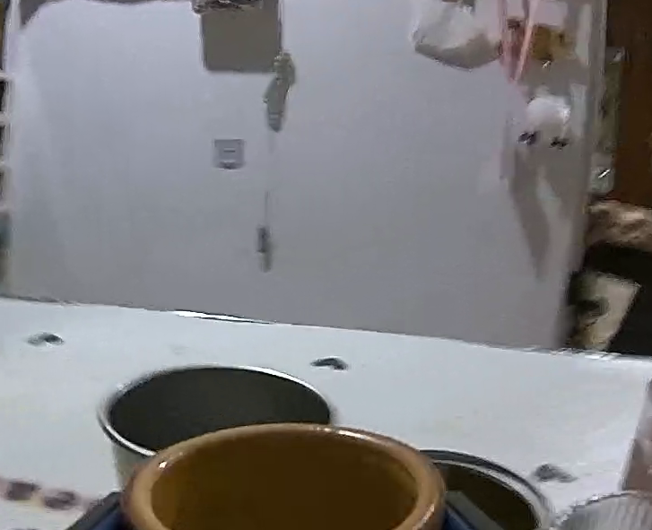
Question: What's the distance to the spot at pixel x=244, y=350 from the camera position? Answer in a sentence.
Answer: The camera is separated from the spot at pixel x=244, y=350 by 0.586 m.

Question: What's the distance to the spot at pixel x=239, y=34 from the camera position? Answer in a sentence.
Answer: The camera is separated from the spot at pixel x=239, y=34 by 1.194 m.

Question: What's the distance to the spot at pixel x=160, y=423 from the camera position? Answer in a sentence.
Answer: The camera is separated from the spot at pixel x=160, y=423 by 0.248 m.

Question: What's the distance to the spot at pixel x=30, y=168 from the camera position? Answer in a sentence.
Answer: The camera is separated from the spot at pixel x=30, y=168 by 1.279 m.

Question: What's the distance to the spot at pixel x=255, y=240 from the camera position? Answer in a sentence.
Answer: The camera is separated from the spot at pixel x=255, y=240 by 1.272 m.

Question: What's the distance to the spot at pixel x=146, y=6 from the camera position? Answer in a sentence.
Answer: The camera is separated from the spot at pixel x=146, y=6 by 1.195 m.

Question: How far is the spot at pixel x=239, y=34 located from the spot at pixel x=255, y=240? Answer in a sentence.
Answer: Going straight from the spot at pixel x=239, y=34 to the spot at pixel x=255, y=240 covers 0.395 m.

